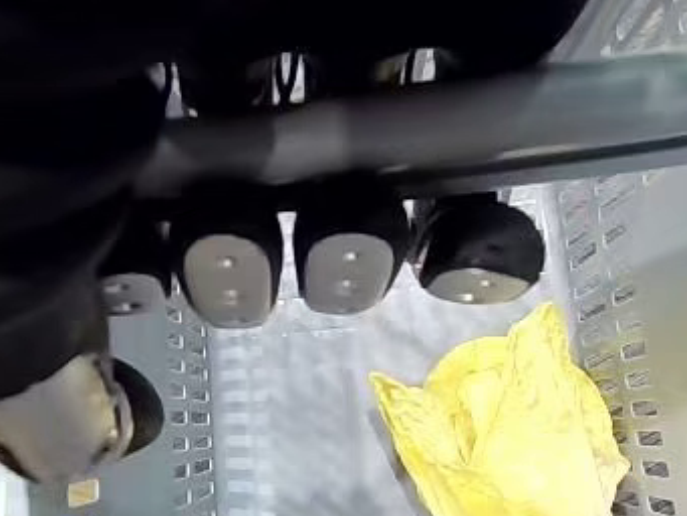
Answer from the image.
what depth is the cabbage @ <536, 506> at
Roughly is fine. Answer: 0.27 m
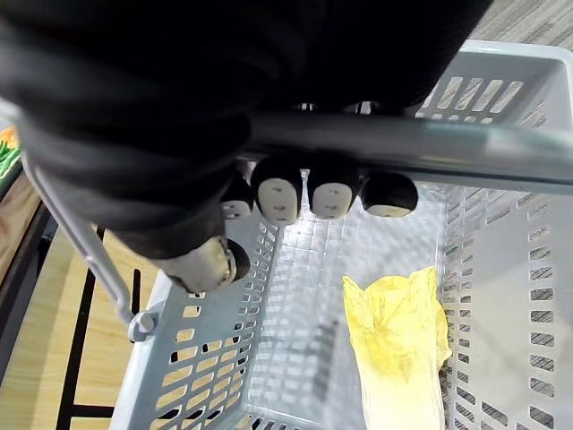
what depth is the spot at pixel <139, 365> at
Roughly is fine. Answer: 0.17 m
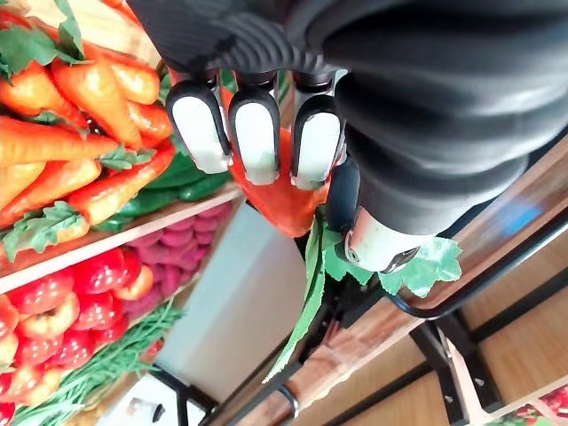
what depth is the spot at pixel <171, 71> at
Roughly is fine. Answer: 0.09 m
